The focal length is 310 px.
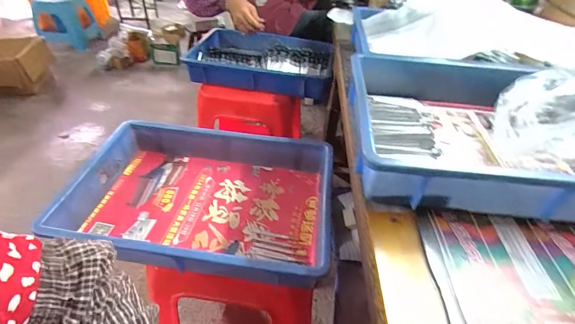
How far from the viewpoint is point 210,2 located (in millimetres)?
999

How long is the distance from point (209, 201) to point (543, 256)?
1.614 feet

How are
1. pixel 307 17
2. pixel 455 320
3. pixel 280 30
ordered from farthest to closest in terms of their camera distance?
pixel 280 30 > pixel 307 17 > pixel 455 320

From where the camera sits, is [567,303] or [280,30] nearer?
[567,303]

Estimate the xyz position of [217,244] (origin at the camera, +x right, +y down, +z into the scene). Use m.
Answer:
(-0.118, 0.140, 0.525)

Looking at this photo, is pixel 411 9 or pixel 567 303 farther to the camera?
pixel 411 9

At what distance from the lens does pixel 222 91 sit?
0.91m

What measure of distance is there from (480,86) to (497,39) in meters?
0.18

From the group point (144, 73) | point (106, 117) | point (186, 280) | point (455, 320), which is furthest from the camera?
point (144, 73)

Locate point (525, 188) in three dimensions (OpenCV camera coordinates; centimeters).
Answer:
(25.2, 2.8, 34.2)

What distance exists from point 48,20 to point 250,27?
2.05m

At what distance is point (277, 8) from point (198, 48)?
1.192ft

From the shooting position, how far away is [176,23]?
2.51 m

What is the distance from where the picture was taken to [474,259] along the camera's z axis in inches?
13.40

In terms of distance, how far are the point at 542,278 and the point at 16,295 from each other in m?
0.46

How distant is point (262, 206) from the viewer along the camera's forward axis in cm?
59.4

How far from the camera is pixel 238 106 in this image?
90.9 cm

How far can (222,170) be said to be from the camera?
65.3 centimetres

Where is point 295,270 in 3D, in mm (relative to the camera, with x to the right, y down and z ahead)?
(10, 146, 420)

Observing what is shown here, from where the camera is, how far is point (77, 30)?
2.14m

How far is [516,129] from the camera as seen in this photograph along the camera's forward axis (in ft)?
1.48

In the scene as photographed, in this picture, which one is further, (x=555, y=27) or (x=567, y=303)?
(x=555, y=27)

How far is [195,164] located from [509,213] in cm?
54.9
